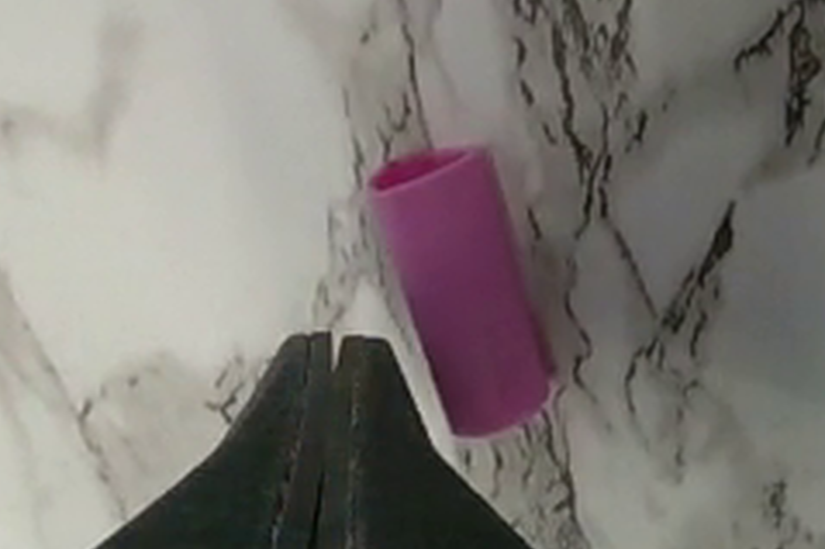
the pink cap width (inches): 0.5
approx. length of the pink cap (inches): 1.2
